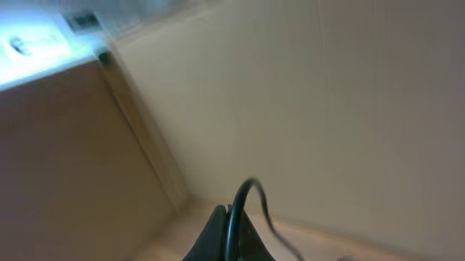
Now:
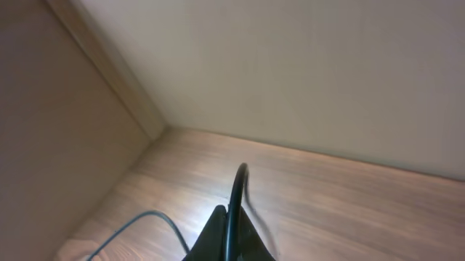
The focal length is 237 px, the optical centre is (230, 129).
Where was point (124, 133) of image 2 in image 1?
[151, 200]
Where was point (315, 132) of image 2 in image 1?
[337, 215]
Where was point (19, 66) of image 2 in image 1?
[80, 137]
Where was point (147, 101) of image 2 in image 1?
[175, 171]
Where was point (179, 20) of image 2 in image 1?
[216, 108]
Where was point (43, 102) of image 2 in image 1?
[91, 167]
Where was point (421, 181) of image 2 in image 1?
out of view
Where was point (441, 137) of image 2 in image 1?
out of view
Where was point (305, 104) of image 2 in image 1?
[325, 187]
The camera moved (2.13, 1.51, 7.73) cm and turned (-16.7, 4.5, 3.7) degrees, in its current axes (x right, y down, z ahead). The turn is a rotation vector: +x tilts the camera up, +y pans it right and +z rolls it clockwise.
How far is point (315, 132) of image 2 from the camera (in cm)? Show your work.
In image 1: (337, 215)
Lens distortion: small
With the camera's turn undone = (337, 215) rotated by (16.7, -4.5, -3.7) degrees = (313, 135)
Parallax in y = 135 - 132 = 3 px, too small to triangulate
Estimated depth: about 70.9 cm
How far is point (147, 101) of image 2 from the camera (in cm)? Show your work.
In image 1: (175, 171)
Lens distortion: small
With the camera's turn undone = (175, 171) rotated by (16.7, -4.5, -3.7) degrees = (156, 106)
Parallax in x = 156 - 147 = 9 px, too small to triangulate
Estimated depth: about 103.9 cm
